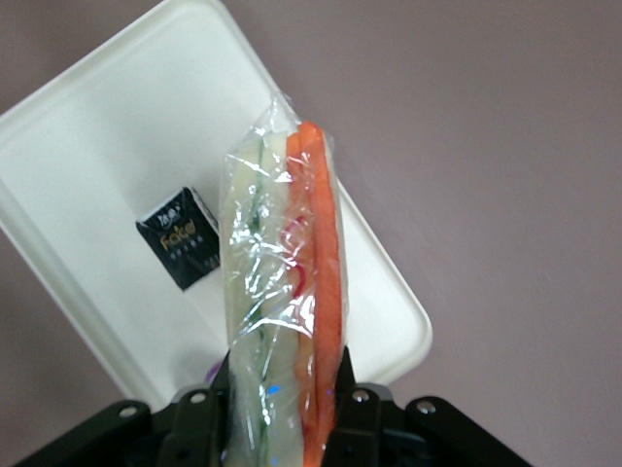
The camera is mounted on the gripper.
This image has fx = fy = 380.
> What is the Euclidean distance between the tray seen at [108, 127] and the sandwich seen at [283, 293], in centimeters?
27.7 centimeters
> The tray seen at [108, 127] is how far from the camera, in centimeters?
32.3 centimeters
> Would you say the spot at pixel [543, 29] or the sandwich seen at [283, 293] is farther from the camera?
The spot at pixel [543, 29]
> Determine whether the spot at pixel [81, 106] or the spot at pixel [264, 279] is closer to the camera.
The spot at pixel [264, 279]
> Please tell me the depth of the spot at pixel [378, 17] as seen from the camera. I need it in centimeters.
32.1 centimeters
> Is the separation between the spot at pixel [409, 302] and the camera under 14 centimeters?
No
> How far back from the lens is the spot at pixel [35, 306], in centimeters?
33.8 centimeters
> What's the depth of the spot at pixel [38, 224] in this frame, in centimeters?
33.0 centimeters
